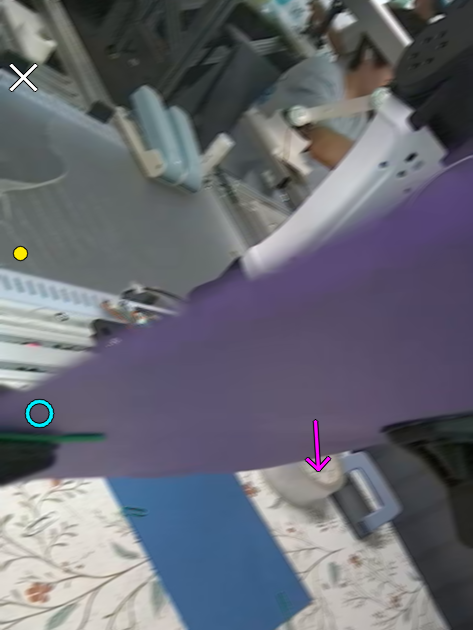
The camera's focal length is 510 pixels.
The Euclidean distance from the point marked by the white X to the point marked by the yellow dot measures 37.7 centimeters.
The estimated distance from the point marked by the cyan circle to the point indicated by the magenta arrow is 52.6 centimeters.
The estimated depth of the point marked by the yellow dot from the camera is 57.5 centimeters.
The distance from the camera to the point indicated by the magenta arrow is 57.0 centimeters.
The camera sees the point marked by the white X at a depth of 84.5 centimeters.
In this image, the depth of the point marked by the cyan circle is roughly 8.5 centimeters.
